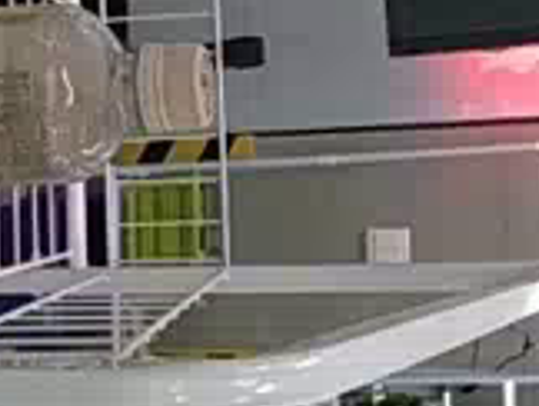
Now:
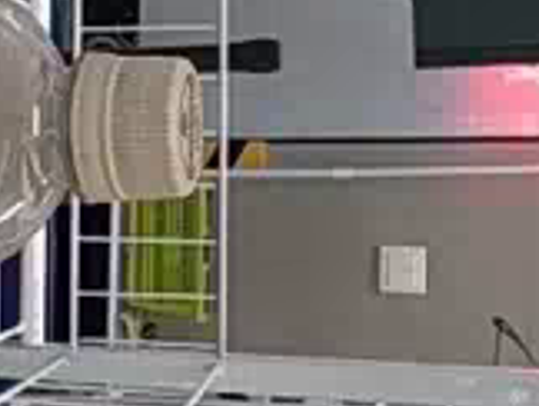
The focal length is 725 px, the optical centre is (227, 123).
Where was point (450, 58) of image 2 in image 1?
[422, 46]
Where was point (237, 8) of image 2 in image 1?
[225, 8]
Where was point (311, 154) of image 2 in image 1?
[298, 145]
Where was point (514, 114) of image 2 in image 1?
[487, 98]
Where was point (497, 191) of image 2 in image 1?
[474, 171]
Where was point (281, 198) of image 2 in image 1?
[271, 187]
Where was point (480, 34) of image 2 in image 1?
[447, 23]
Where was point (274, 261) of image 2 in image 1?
[267, 247]
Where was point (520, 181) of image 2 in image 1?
[496, 161]
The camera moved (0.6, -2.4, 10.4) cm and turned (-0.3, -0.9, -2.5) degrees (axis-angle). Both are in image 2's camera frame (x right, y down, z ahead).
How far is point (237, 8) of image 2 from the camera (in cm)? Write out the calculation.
Same point in image 1: (225, 8)
Lens distortion: small
With the camera's turn undone = (225, 8) rotated by (0.3, 0.9, 2.5) degrees = (241, 4)
Parallax in x = 241 − 237 = 4 px, too small to triangulate
Depth ≈ 202.6 cm
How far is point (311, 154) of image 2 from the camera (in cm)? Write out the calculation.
Same point in image 1: (298, 145)
Lens distortion: small
With the camera's turn undone = (298, 145) rotated by (0.3, 0.9, 2.5) degrees = (309, 145)
Parallax in y = 145 − 154 = -9 px, too small to triangulate
Depth ≈ 199.4 cm
